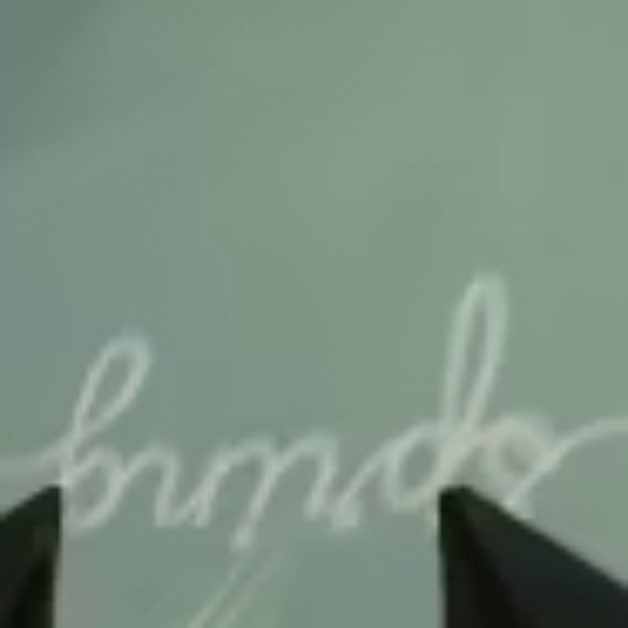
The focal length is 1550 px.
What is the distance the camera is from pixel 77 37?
0.259m

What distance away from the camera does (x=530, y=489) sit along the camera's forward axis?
0.855 feet

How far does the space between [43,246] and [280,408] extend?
0.051m

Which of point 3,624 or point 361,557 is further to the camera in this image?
point 361,557

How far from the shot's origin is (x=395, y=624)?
0.278m

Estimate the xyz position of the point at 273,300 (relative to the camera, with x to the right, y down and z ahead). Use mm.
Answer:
(-7, -2, 264)

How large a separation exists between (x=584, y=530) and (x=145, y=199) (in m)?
0.092

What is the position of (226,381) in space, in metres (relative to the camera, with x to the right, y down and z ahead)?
(-0.015, 0.012, 0.272)

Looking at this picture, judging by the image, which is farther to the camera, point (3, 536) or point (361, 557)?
point (361, 557)

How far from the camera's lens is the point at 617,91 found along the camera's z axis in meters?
0.234

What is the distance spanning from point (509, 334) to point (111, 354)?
0.073m

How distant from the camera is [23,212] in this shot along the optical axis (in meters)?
0.274

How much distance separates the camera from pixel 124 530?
290 millimetres

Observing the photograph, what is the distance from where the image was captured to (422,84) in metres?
0.243

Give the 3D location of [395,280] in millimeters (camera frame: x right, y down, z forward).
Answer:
(13, -6, 255)

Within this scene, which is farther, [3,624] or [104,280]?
[104,280]

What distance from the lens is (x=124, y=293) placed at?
0.273 meters

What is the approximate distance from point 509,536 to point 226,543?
11.1 cm

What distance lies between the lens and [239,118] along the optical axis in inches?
10.02

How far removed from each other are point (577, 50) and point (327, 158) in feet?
0.145
